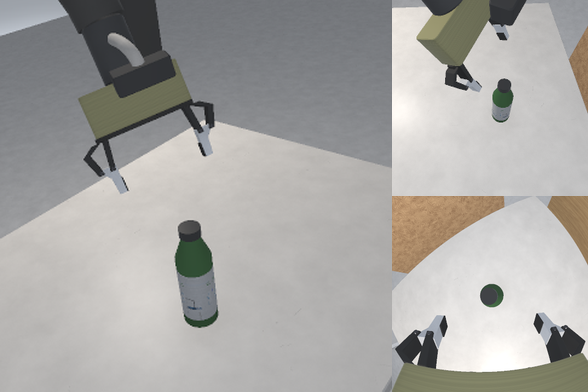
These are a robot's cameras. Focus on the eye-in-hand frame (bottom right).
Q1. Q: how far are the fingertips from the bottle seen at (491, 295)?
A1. 0.077 m

